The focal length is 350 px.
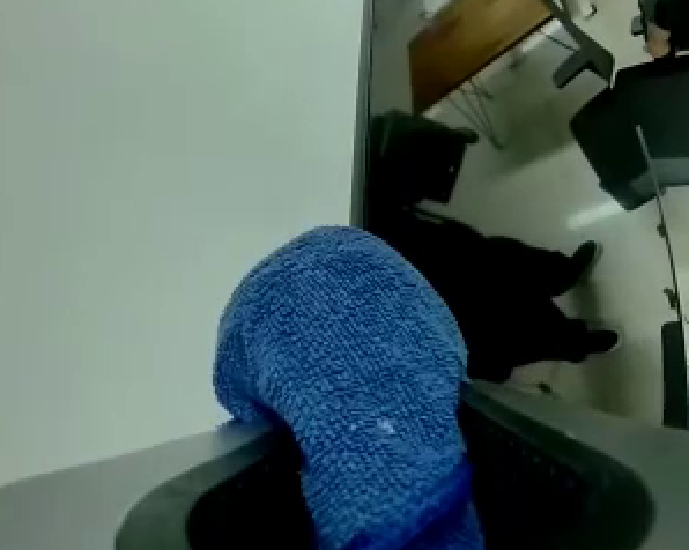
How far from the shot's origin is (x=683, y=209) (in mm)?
1074

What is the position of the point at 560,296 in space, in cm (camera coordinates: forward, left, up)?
(150.5, -103.1, -12.9)

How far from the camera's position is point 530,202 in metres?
1.70

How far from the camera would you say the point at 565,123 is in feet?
5.07

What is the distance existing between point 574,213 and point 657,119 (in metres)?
0.73

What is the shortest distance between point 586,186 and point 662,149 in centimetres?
72.9

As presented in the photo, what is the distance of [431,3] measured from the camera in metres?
1.50

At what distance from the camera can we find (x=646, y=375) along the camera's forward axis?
1.14m

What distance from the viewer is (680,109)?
28.72 inches

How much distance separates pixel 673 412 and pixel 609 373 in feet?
2.24

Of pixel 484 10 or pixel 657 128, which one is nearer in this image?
pixel 657 128

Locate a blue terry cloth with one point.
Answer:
[354,405]

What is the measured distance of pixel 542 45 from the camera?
65.14 inches

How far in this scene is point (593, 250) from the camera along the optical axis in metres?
1.38

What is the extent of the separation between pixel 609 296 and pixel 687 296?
1.115 feet

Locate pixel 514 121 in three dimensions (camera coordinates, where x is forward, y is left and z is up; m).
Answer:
(1.815, -1.017, 0.912)
